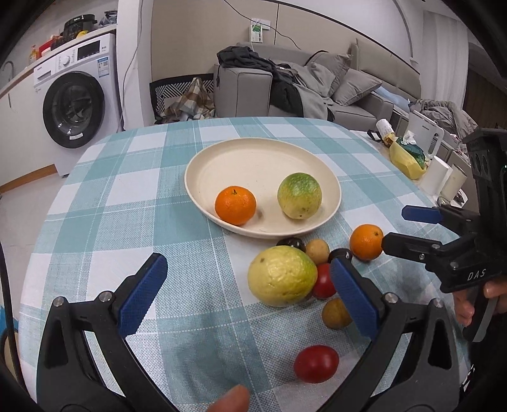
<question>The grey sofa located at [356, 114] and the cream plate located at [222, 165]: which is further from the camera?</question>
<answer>the grey sofa</answer>
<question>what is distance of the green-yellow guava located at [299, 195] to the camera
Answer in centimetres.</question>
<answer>about 21.8cm</answer>
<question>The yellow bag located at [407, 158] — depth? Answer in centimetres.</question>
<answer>about 57.7cm</answer>
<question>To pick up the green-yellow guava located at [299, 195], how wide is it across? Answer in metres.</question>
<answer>about 0.055m</answer>
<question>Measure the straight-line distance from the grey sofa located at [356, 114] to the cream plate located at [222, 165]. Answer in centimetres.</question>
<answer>about 154.8cm</answer>
